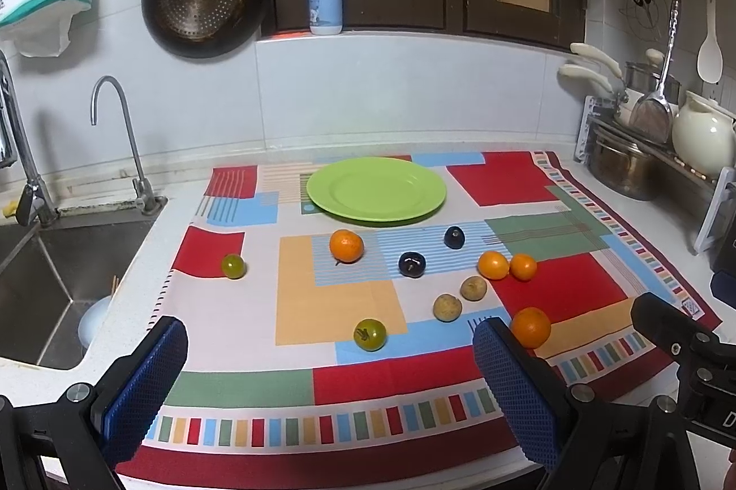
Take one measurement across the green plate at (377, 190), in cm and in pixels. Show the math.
Physical span ≈ 21.6 cm
Opposite edges: (306, 191), (446, 191)
Span in pixels = 446 - 306 = 140 px
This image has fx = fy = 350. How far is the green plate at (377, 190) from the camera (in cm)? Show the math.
Depth = focal length * physical span / span in pixels = 350 * 21.6 / 140 = 54.0 cm
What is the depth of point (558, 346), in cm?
27.3
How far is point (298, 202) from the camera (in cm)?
53.7
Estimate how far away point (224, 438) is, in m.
0.223
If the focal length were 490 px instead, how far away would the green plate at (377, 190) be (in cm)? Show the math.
Depth = focal length * physical span / span in pixels = 490 * 21.6 / 140 = 75.6 cm
